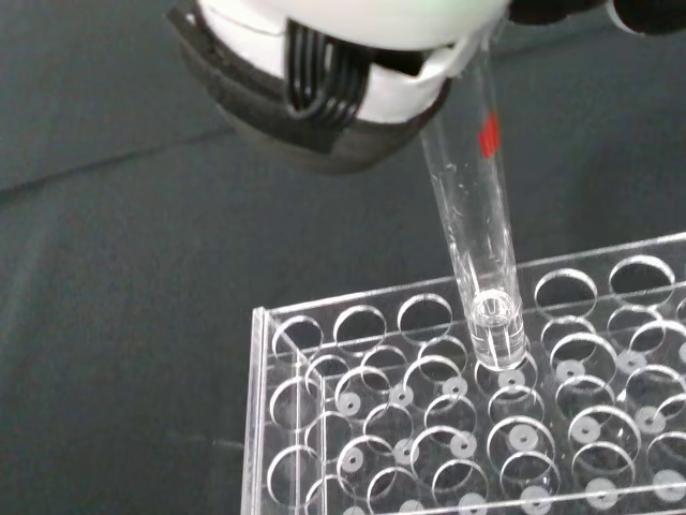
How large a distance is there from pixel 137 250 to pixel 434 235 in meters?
0.179

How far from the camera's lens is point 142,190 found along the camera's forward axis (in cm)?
42.0

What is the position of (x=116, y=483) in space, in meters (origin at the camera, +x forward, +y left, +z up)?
(0.311, 0.108, -0.106)

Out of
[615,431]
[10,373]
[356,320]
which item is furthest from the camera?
[10,373]

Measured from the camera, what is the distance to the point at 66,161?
0.459 m

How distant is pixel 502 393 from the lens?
27.5 centimetres

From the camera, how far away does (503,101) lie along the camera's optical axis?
0.371 meters

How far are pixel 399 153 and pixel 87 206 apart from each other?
0.207 m

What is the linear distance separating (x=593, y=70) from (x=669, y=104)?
0.047m

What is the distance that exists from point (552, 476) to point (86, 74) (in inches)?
17.47

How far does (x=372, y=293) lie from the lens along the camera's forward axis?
0.242 metres

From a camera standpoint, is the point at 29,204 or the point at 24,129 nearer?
the point at 29,204

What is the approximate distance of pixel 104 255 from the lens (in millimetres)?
397

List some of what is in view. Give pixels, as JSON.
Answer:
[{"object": "test tube", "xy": [473, 221]}]

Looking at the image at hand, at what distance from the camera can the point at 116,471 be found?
0.314m

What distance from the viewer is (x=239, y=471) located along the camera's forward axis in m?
0.296

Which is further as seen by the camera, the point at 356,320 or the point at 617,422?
the point at 356,320

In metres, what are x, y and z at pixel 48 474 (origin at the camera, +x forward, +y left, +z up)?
(0.324, 0.146, -0.106)
